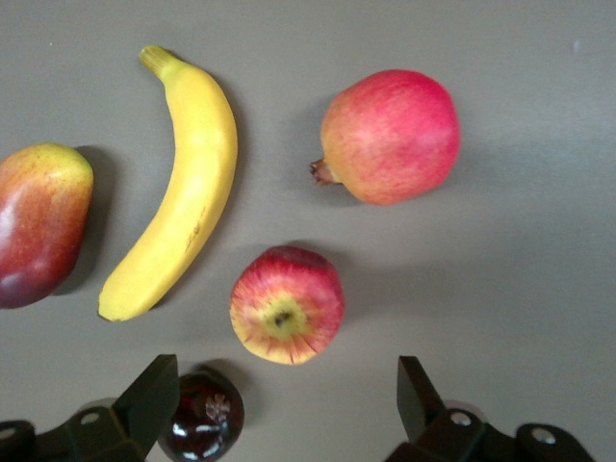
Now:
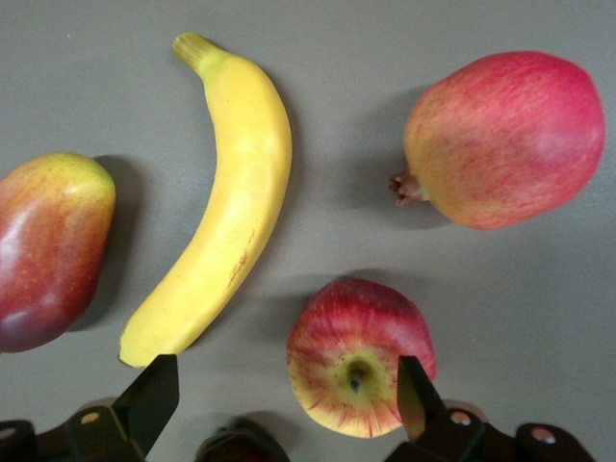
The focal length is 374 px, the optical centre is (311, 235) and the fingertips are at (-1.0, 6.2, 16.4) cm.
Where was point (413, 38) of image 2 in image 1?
[335, 53]
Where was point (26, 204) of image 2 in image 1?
[19, 185]
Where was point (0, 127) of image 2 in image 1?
out of view
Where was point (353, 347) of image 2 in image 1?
[277, 294]
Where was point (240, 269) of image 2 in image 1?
[194, 237]
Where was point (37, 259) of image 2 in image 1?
[28, 229]
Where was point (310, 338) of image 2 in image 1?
[245, 287]
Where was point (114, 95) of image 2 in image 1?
[90, 95]
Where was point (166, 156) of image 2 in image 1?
[136, 147]
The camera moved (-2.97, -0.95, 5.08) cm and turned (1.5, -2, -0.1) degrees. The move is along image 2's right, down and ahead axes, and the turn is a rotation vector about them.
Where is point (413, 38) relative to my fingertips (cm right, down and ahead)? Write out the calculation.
Same point in image 1: (335, 53)
Lens distortion: small
Without the rotation = (335, 53) rotated by (-1.5, 2, 0.1) degrees = (348, 65)
Shift in x = 348 - 413 = -65 px
Pixels from centre = 348 - 311 = 37 px
Depth = (focal length * move right - pixels from centre * move ahead) / shift = (374 * (-2.97) - 37 * 5.08) / (-65) = (-1110.78 - 187.96) / (-65) = -1298.74 / (-65) = 20.0 cm
Right of the camera = (x - centre x) * depth / focal length = (413 - 311) * 20.0 / 374 = 5.5 cm
Down from the camera = (y - centre y) * depth / focal length = (38 - 235) * 20.0 / 374 = -10.5 cm
Offset = (right, down, depth) - fingertips = (5.5, -10.5, 20.0) - (-1.0, 6.2, 16.4) = (6.5, -16.7, 3.6) cm
Between the fingers? no
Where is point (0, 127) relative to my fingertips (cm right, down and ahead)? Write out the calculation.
Same point in image 1: out of view, so can't triangulate
Depth ~ 23.2 cm
Right of the camera ~ -19.5 cm
Down from the camera ~ -6.7 cm
Offset = (right, down, depth) - fingertips = (-19.5, -6.7, 23.2) - (-1.0, 6.2, 16.4) = (-18.5, -12.9, 6.8) cm
Between the fingers? no
